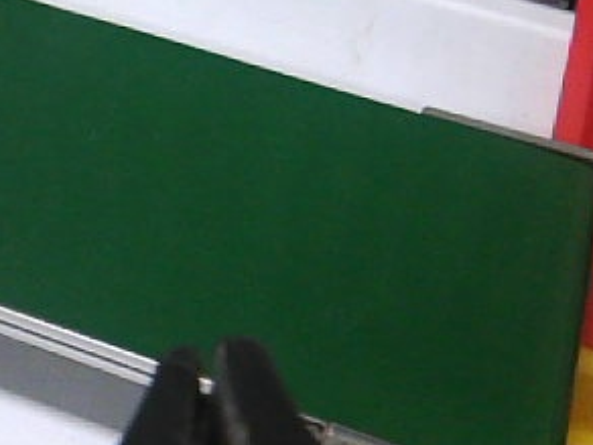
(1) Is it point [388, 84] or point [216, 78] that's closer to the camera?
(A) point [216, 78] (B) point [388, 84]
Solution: A
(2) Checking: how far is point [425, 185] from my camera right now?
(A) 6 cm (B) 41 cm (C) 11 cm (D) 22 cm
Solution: B
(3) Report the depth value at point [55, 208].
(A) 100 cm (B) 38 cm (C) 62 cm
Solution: B
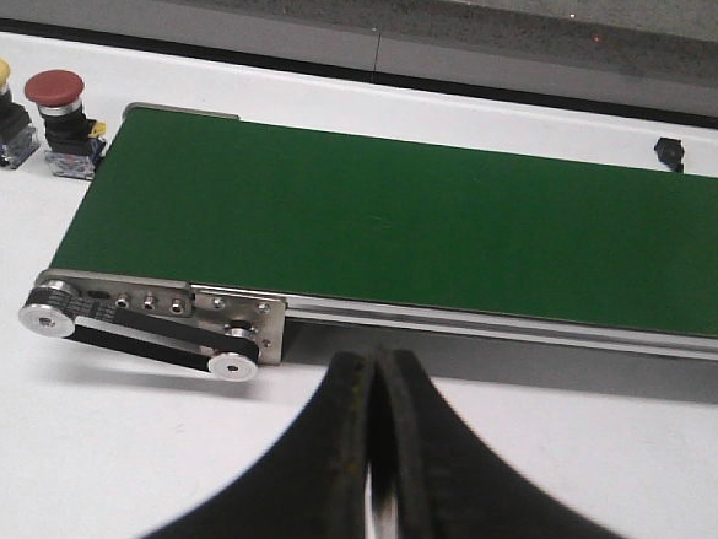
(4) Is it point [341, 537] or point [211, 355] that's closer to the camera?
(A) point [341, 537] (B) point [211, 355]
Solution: A
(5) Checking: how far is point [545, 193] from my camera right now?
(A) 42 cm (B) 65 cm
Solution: A
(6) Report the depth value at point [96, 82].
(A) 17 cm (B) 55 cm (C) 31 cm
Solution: B
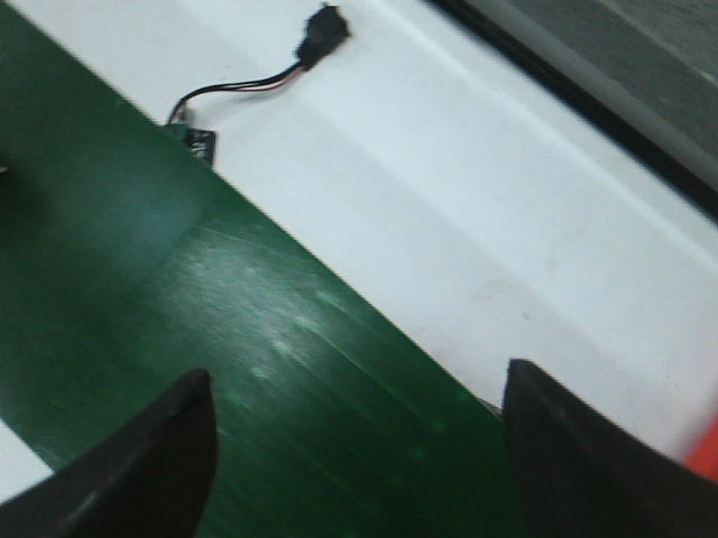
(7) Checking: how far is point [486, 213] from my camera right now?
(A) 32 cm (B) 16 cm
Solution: A
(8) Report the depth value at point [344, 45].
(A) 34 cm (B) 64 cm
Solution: A
